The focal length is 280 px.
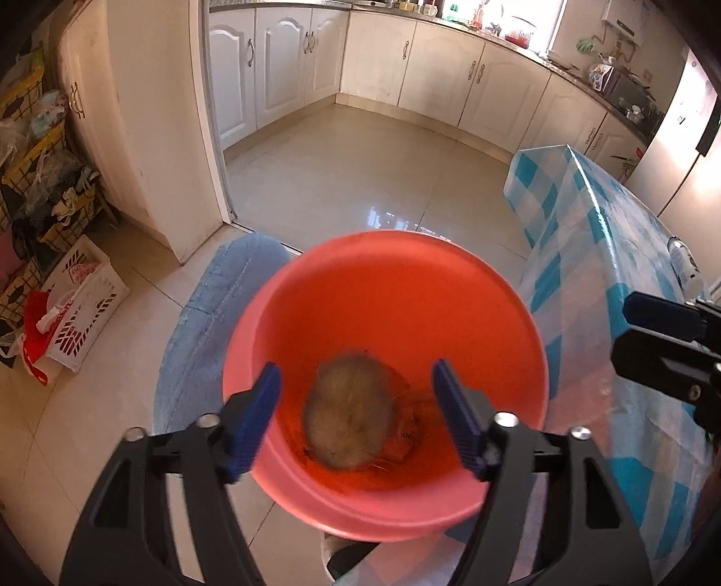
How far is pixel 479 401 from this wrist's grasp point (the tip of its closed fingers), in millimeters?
63

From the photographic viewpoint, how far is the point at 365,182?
1.117 m

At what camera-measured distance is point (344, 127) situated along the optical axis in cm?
139.7

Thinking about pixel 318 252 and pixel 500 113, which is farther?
pixel 500 113

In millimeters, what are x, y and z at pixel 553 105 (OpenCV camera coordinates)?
(1140, -1092, 1002)

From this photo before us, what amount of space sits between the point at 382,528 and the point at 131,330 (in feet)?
2.855

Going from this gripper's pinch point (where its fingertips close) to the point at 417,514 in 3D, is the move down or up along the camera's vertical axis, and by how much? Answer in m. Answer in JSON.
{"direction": "down", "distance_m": 0.100}

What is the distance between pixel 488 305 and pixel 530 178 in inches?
15.35

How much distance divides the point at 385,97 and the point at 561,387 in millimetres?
1897

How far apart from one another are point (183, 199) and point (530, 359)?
87.1 centimetres

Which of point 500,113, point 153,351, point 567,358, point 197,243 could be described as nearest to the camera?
point 567,358

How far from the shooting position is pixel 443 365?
0.110 m

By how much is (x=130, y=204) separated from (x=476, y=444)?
3.288ft

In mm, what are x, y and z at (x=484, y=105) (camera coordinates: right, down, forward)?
(766, -1135, 1241)

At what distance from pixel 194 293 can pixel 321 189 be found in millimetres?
958

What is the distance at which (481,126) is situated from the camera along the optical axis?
4.457 feet

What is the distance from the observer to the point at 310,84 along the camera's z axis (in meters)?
1.242

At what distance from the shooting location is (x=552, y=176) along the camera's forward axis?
0.362 meters

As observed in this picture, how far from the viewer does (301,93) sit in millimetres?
1235

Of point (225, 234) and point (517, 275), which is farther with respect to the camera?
point (517, 275)

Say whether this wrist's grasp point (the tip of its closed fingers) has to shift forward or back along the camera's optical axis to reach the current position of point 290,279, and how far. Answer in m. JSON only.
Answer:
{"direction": "forward", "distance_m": 0.050}

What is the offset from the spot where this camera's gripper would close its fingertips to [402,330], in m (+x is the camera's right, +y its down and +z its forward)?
(0.044, 0.000, 0.134)

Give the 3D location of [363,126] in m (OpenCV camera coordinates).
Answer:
(0.044, -1.010, 1.445)

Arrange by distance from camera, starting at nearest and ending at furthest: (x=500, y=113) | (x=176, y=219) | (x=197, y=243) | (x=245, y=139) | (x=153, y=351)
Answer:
(x=153, y=351) → (x=176, y=219) → (x=197, y=243) → (x=245, y=139) → (x=500, y=113)

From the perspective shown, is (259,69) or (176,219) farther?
(259,69)

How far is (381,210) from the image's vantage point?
1.035m

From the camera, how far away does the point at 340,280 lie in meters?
0.215
